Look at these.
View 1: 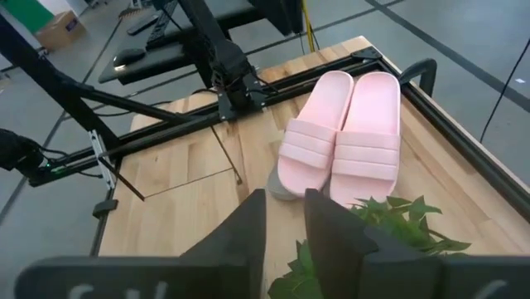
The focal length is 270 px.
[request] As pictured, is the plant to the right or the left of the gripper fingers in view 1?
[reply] right
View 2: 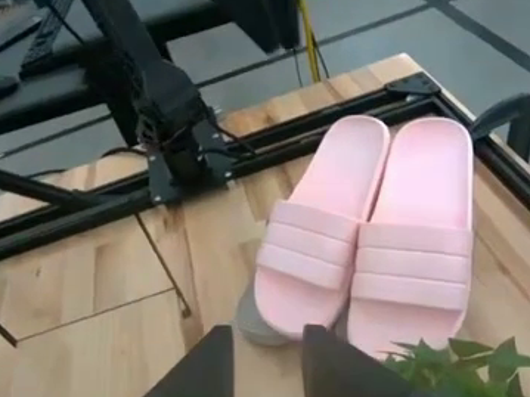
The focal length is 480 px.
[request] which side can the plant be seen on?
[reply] right
